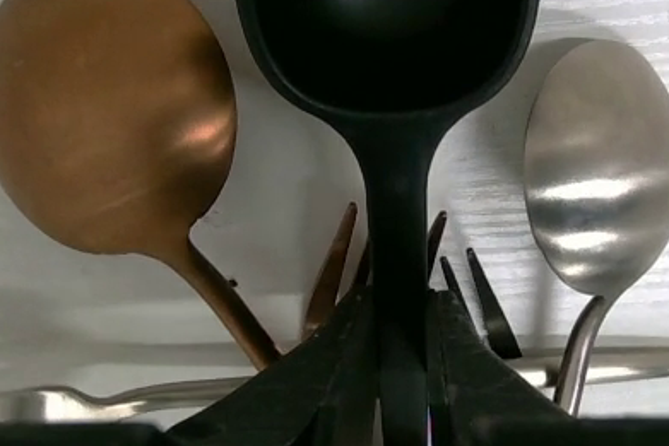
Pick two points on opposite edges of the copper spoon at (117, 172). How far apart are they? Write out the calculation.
Real span ~ 4.0 cm
Edges: (7, 191), (231, 153)
Span in the image = sqrt((231 - 7)**2 + (191 - 153)**2) = 227 px
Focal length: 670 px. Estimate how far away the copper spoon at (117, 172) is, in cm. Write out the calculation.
Distance from the camera = focal length * real span / span in the image = 670 * 4.0 / 227 = 11.8 cm
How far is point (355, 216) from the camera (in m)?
0.146
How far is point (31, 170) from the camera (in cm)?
11.4
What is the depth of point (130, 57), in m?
0.112
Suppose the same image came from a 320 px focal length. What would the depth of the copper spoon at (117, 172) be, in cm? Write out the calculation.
Distance from the camera = focal length * real span / span in the image = 320 * 4.0 / 227 = 5.6 cm
